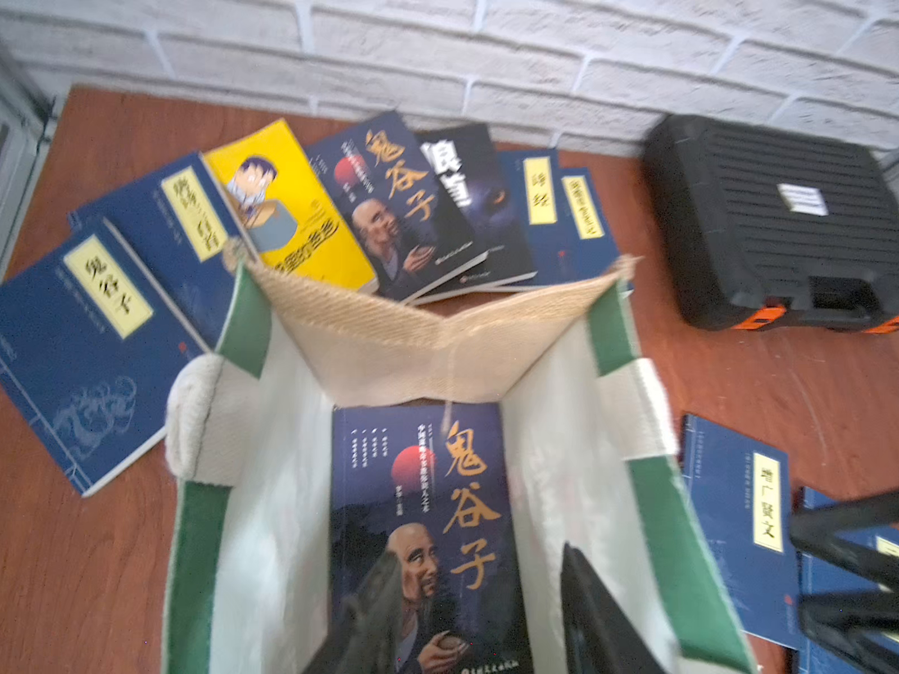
Tell me if the fingertips are on the left or right side of the yellow cartoon book seen at x=286, y=210 as seen in the image.
right
Will the fingertips go beyond the yellow cartoon book seen at x=286, y=210 if the gripper is pushed forward 20 centimeters? Write 1 for yes and 0 for no.
0
As seen in the frame, should the dark gold-lettered book seen at x=420, y=526 be carried up or down to reach the yellow cartoon book seen at x=286, y=210?
up
